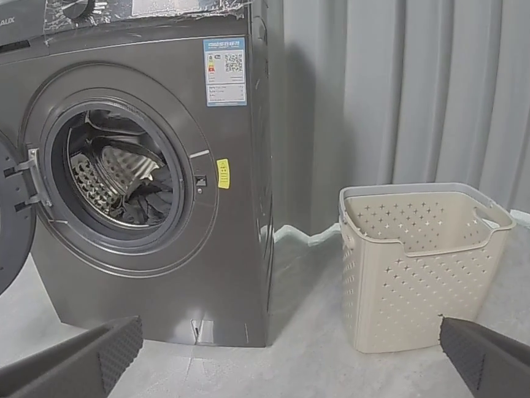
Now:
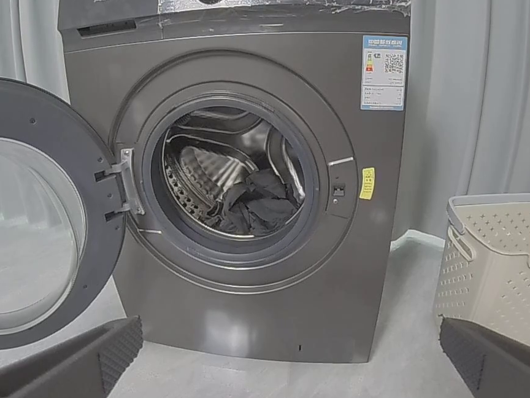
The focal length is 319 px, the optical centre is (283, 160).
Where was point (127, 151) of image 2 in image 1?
[33, 151]
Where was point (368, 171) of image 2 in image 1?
[222, 162]
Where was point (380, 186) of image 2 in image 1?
[238, 176]
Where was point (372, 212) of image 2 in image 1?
[233, 200]
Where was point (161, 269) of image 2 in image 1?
[70, 255]
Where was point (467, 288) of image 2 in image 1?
[354, 276]
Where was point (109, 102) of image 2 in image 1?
[16, 109]
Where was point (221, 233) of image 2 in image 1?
[121, 222]
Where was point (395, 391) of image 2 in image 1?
[289, 376]
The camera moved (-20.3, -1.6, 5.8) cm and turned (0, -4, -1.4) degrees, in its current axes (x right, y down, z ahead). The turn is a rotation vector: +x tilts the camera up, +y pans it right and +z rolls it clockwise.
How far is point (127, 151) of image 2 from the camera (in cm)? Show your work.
Match in image 1: (33, 151)
Lens distortion: too large to triangulate
Depth ≈ 54.8 cm
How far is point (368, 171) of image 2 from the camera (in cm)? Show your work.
Match in image 1: (222, 162)
Lens distortion: small
Without the rotation = (222, 162) rotated by (0, 4, 1.4) degrees = (245, 161)
Disparity in x = 245 − 368 = -123 px
Pixels from centre = 245 − 283 = -38 px
Depth = (focal length × move right − pixels from centre × move ahead) / disparity = (319 × (-20.3) − (-38) × 5.8) / (-123) = (-6475.7 − (-220.4)) / (-123) = -6255.3 / (-123) = 50.9 cm
